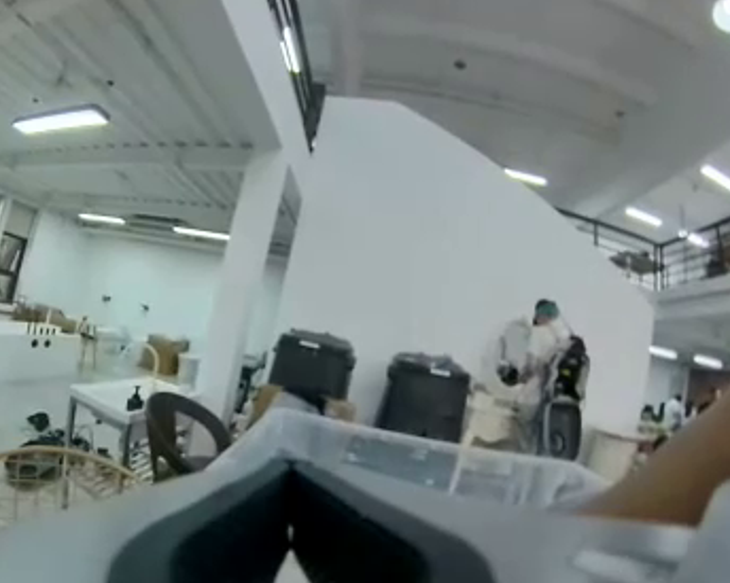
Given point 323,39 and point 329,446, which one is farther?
point 323,39

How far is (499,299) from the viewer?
123.63 inches

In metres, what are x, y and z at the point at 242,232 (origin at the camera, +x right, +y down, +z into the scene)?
(-0.848, -0.432, 2.120)

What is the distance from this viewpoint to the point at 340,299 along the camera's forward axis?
3020 mm

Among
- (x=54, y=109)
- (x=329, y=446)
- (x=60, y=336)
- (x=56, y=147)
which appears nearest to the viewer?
(x=329, y=446)

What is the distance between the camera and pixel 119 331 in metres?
4.745

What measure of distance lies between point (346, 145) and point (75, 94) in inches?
105.33

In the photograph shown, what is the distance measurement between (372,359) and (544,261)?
202.3 centimetres

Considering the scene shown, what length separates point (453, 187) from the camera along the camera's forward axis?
327.1cm

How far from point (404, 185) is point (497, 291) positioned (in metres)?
1.387

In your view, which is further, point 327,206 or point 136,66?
point 327,206

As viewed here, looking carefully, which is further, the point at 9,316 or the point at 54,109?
the point at 9,316

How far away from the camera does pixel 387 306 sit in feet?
9.977

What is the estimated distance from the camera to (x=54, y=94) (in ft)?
5.429

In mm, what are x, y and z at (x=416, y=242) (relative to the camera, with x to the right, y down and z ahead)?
(509, -472, 3152)

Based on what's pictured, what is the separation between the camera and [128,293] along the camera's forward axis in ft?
16.201

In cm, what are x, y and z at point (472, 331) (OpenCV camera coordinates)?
(102.5, 37.5, 307.2)

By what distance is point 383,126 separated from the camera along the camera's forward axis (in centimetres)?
335.0

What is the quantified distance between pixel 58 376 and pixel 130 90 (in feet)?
12.451

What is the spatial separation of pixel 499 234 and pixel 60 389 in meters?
5.469

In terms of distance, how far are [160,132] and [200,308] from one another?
131.77 inches

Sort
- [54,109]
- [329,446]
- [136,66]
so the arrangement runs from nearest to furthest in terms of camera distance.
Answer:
[329,446]
[136,66]
[54,109]

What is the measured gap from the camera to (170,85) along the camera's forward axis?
1.802m
